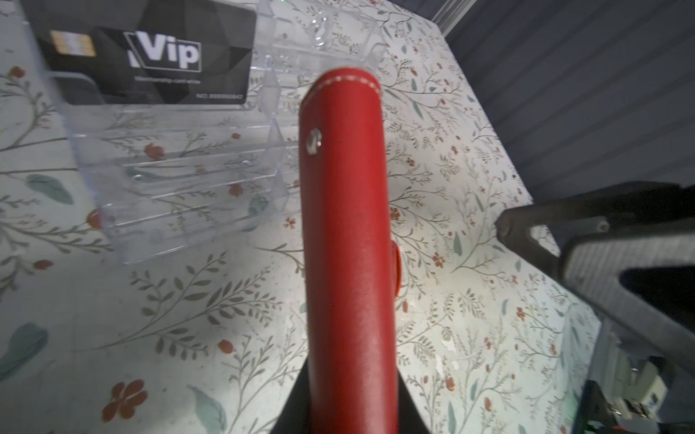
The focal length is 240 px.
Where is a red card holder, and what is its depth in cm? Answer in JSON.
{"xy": [346, 225], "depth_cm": 5.6}
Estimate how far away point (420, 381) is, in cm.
21.7
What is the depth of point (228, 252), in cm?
17.2
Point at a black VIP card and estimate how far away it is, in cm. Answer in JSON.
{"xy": [124, 51], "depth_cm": 11.2}
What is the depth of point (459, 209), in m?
0.352
